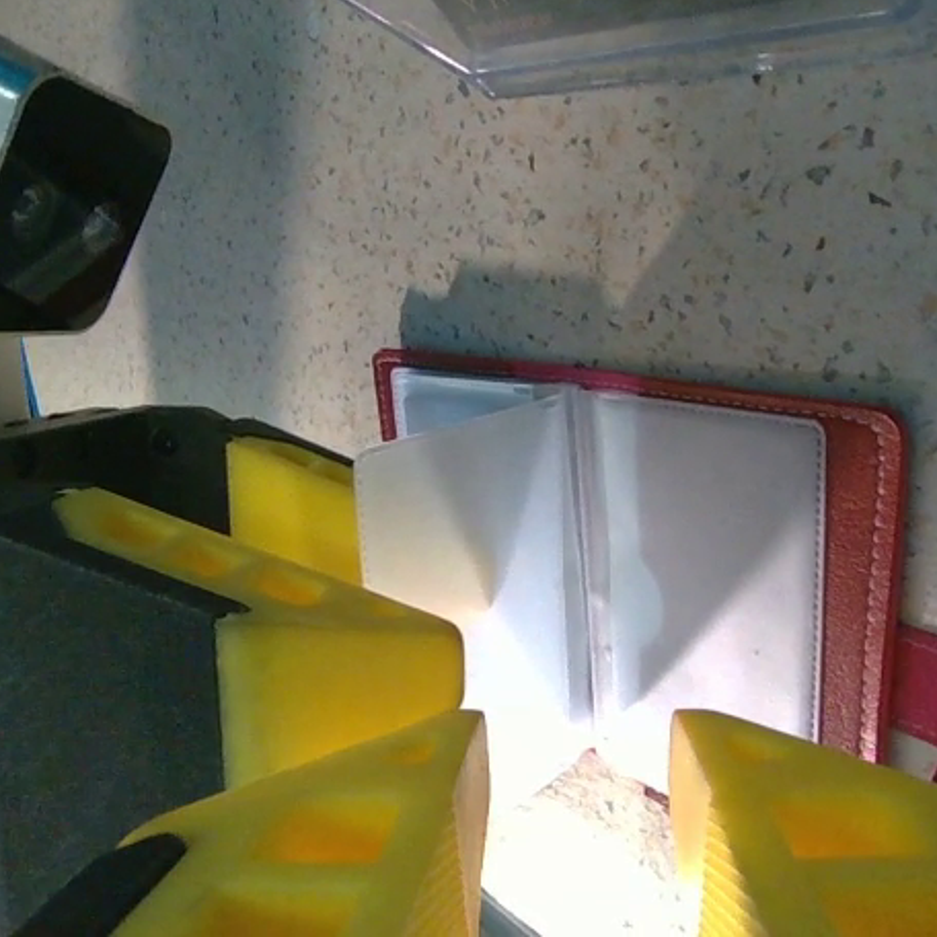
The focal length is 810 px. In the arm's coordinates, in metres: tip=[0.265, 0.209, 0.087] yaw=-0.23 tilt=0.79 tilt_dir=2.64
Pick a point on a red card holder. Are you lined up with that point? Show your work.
Red card holder: at (903, 679)
Where the gripper would land, going straight down: (862, 565)
Gap right in the picture ≈ 0.008 m
Gap up in the picture ≈ -0.022 m
Picture right, in the arm's axes = (cos(yaw), sin(yaw)) = (cos(-0.23), sin(-0.23)) = (0.974, -0.228)
Picture up, in the arm's axes = (-sin(yaw), cos(yaw)) = (0.228, 0.974)
Move = gap right × picture right + gap up × picture up = 0.008 × (0.974, -0.228) + (-0.022) × (0.228, 0.974) = (0.003, -0.023) m
Target = tip + move = (0.265, 0.209) + (0.003, -0.023) = (0.268, 0.186) m
Distance to move = √(0.003² + (-0.023)²) = 0.023 m
Lined up (within 0.02 m)? 0.023 ≥ 0.02, so no
